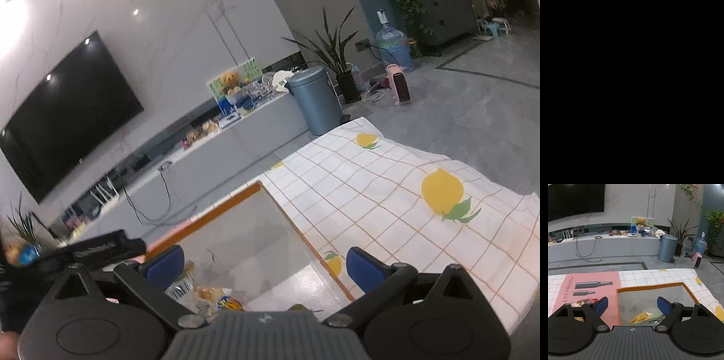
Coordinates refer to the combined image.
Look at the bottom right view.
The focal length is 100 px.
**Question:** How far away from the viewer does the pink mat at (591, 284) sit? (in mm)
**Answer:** 398 mm

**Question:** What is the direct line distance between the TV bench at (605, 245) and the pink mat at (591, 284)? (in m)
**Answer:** 1.035 m

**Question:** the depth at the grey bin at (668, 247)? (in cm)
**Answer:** 134.2 cm

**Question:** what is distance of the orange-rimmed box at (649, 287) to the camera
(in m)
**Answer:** 0.269 m

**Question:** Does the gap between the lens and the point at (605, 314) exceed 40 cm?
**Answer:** no

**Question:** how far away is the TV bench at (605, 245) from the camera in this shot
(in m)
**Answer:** 1.313 m

